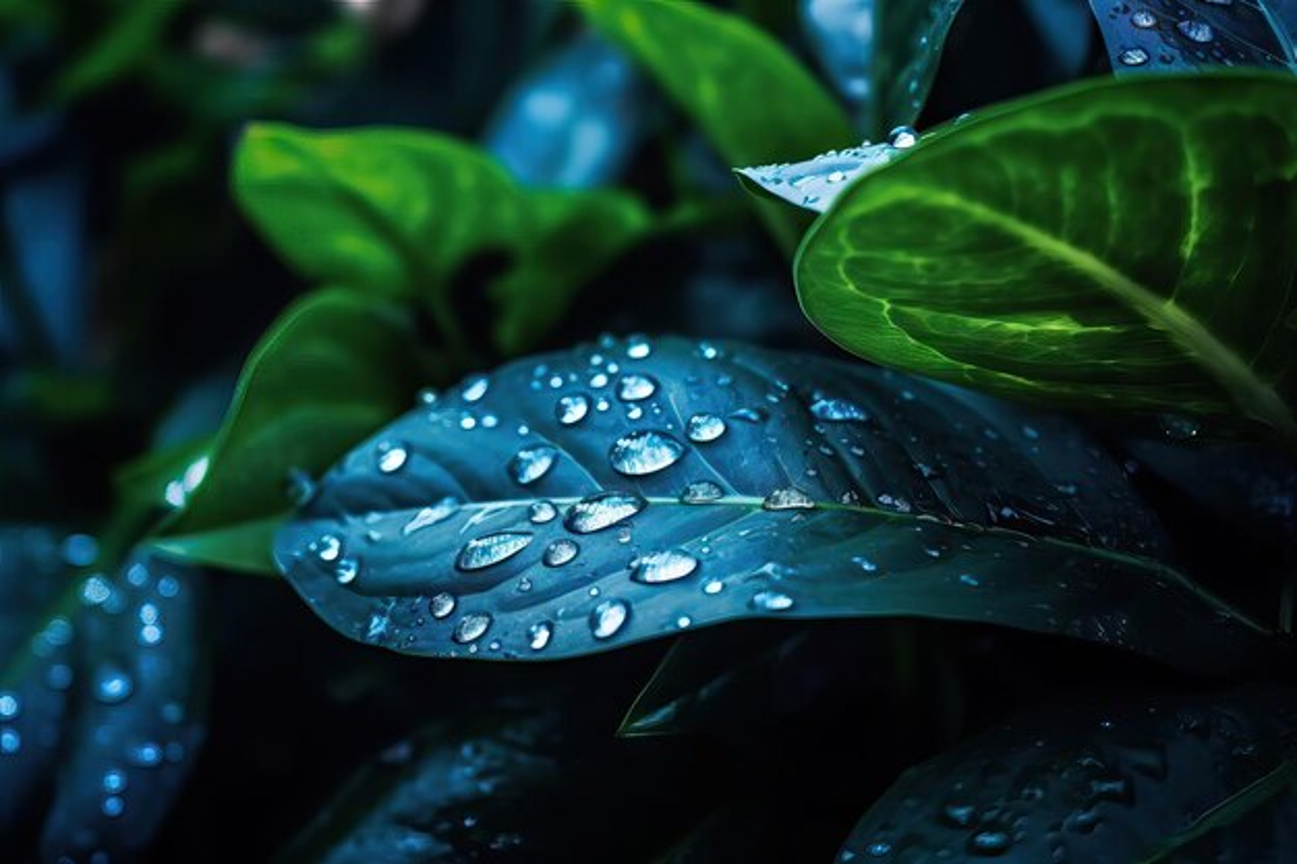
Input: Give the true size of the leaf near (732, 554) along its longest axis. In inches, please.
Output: 3.6 inches, roughly.
